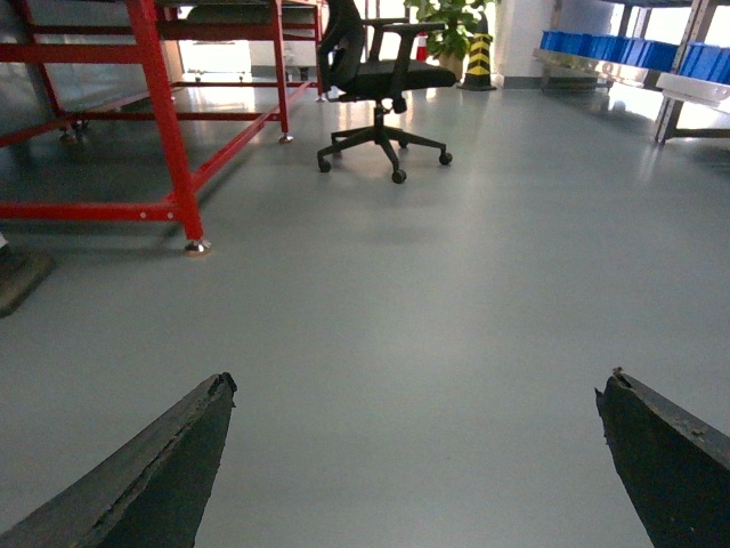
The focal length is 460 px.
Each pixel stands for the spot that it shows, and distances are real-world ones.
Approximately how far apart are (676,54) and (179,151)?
8.304ft

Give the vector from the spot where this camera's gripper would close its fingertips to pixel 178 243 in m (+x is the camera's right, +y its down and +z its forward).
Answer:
(-0.632, -0.154, 1.373)

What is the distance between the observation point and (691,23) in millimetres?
2326

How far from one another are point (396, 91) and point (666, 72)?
5.237ft

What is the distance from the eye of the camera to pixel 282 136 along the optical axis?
2574mm

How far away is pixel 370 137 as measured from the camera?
7.014 ft

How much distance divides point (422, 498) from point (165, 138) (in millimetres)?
1093

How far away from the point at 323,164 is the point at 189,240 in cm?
86.5

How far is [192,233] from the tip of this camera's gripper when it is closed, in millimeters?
1411

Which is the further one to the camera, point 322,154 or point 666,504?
point 322,154

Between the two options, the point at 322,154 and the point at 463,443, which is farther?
the point at 322,154

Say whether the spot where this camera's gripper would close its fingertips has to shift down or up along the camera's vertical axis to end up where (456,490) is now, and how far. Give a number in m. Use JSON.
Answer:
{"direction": "down", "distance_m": 0.307}

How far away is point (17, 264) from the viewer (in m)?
1.276

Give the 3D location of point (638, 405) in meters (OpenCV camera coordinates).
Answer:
(0.050, 0.023, 0.085)

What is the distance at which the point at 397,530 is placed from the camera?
2.211 ft

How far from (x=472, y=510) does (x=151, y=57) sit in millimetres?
1212

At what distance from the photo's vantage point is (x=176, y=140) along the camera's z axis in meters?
1.233

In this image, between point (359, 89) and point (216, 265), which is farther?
point (359, 89)

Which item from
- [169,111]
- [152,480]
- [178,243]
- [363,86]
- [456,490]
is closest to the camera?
[152,480]

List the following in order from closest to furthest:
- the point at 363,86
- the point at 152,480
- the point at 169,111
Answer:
the point at 152,480 → the point at 169,111 → the point at 363,86

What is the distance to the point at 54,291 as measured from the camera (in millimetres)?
1227

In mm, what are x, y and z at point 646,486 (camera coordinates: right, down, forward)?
(51, 38, 85)

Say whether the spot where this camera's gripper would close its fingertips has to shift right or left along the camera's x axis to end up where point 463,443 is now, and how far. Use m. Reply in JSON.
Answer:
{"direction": "right", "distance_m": 0.153}

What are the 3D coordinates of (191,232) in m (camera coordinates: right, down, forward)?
(-0.548, -0.158, 1.386)

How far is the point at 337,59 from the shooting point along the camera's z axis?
6.250ft

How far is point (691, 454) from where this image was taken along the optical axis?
7.3 cm
